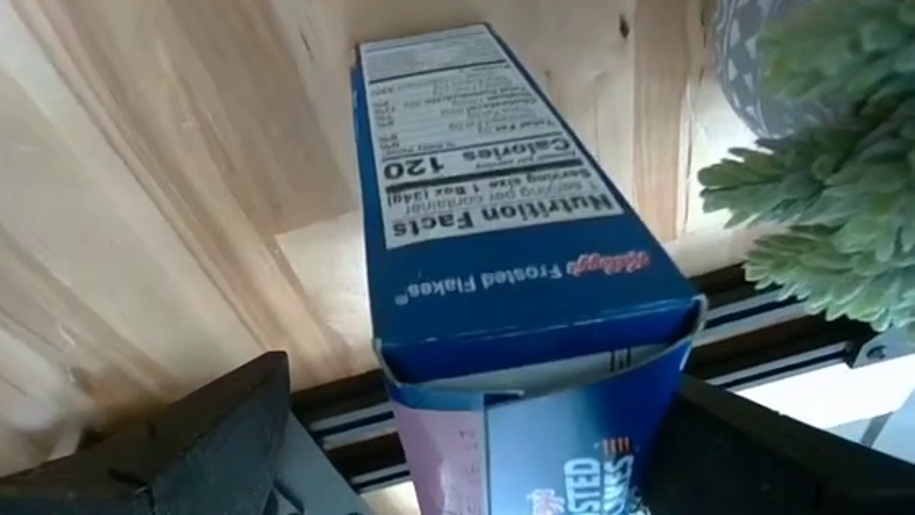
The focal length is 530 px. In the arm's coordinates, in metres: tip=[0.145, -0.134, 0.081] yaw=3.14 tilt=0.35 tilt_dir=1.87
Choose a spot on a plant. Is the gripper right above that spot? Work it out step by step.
Plant: pixel (822, 180)
Going straight down, the gripper lands at: (454, 370)
Gap right in the picture ~ 0.071 m
Gap up in the picture ~ 0.034 m
Picture right, in the arm's axes = (cos(yaw), sin(yaw)) = (cos(3.14), sin(3.14)) = (-1.000, 0.002)
Picture up, in the arm's axes = (-sin(yaw), cos(yaw)) = (-0.002, -1.000)
Move = gap right * picture right + gap up * picture up = 0.071 * (-1.000, 0.002) + 0.034 * (-0.002, -1.000) = (-0.071, -0.034) m
Goal = tip + move = (0.145, -0.134) + (-0.071, -0.034) = (0.074, -0.168) m
Length of the move = sqrt((-0.071)**2 + (-0.034)**2) = 0.079 m
Lined up (within 0.02 m)? 0.079 >= 0.02, so no
